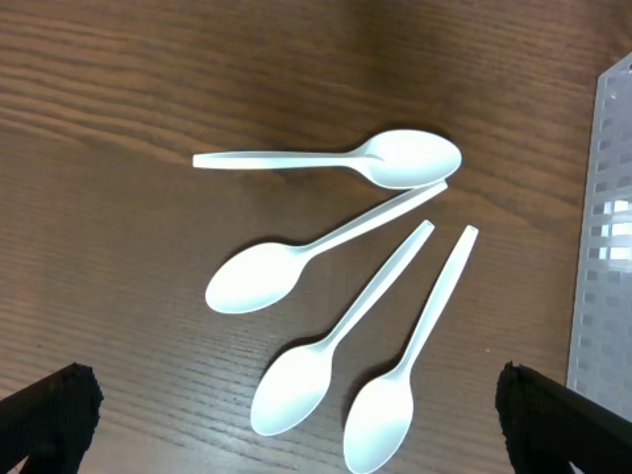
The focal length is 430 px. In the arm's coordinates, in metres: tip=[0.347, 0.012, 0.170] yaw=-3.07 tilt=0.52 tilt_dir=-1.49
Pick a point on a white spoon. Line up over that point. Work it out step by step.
White spoon: pixel (256, 278)
Going straight down, the gripper lands at: (291, 306)
Error right in the picture ≈ -0.023 m
Error up in the picture ≈ 0.019 m
Picture right, in the arm's axes = (cos(yaw), sin(yaw)) = (cos(-3.07), sin(-3.07)) = (-0.997, -0.072)
Picture up, in the arm's axes = (-sin(yaw), cos(yaw)) = (0.072, -0.997)
Move = error right × picture right + error up × picture up = -0.023 × (-0.997, -0.072) + 0.019 × (0.072, -0.997) = (0.024, -0.017) m
New position = tip + move = (0.347, 0.012) + (0.024, -0.017) = (0.371, -0.005) m
Length of the move = √(0.024² + (-0.017)²) = 0.029 m
Lined up already (within 0.02 m)? 0.029 ≥ 0.02, so no
